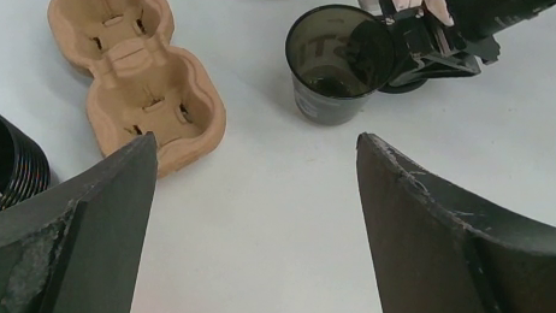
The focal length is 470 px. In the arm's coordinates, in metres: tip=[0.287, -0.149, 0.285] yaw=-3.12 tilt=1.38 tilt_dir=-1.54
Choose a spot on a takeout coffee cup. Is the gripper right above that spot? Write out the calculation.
Takeout coffee cup: pixel (326, 66)
Going straight down, the gripper lands at: (268, 270)
Offset right in the image ≈ 0.056 m
Offset up in the image ≈ 0.172 m
Image right, in the arm's axes = (cos(yaw), sin(yaw)) = (cos(-3.12), sin(-3.12)) = (-1.000, -0.022)
Image up, in the arm's axes = (-sin(yaw), cos(yaw)) = (0.022, -1.000)
Move = offset right · image right + offset up · image up = 0.056 · (-1.000, -0.022) + 0.172 · (0.022, -1.000) = (-0.052, -0.173) m
New position = tip + move = (0.287, -0.149) + (-0.052, -0.173) = (0.235, -0.322) m
Length of the move = √((-0.052)² + (-0.173)²) = 0.181 m
Lined up (within 0.02 m)? 0.181 ≥ 0.02, so no
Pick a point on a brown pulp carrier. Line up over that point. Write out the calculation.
Brown pulp carrier: pixel (139, 70)
Going straight down, the gripper lands at: (268, 270)
Offset right in the image ≈ -0.109 m
Offset up in the image ≈ 0.154 m
Image right, in the arm's axes = (cos(yaw), sin(yaw)) = (cos(-3.12), sin(-3.12)) = (-1.000, -0.022)
Image up, in the arm's axes = (-sin(yaw), cos(yaw)) = (0.022, -1.000)
Move = offset right · image right + offset up · image up = -0.109 · (-1.000, -0.022) + 0.154 · (0.022, -1.000) = (0.112, -0.152) m
New position = tip + move = (0.287, -0.149) + (0.112, -0.152) = (0.399, -0.301) m
Length of the move = √(0.112² + (-0.152)²) = 0.189 m
Already lined up (within 0.02 m)? 0.189 ≥ 0.02, so no
